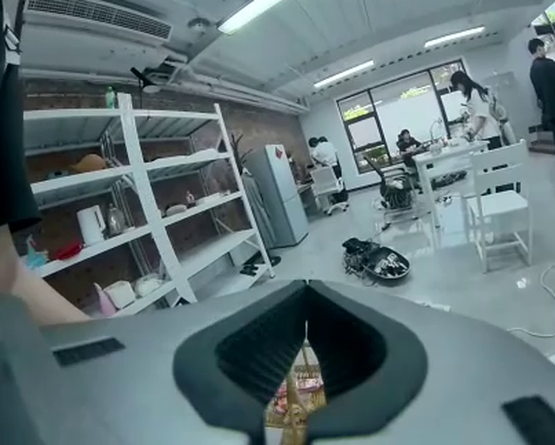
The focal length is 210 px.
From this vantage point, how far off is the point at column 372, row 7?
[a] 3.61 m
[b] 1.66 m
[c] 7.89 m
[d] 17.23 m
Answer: b
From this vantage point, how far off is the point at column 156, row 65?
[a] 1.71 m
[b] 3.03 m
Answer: a
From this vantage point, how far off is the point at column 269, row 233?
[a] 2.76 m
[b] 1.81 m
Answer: a
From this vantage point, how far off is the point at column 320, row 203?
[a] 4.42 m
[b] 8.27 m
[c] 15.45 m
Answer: a
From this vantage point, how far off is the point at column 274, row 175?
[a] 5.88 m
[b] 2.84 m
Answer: b
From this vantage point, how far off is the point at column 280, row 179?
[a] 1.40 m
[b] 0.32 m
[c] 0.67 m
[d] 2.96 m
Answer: d
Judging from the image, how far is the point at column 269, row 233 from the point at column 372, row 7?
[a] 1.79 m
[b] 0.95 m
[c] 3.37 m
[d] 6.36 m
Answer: c
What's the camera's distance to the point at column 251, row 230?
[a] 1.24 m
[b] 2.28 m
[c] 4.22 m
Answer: b
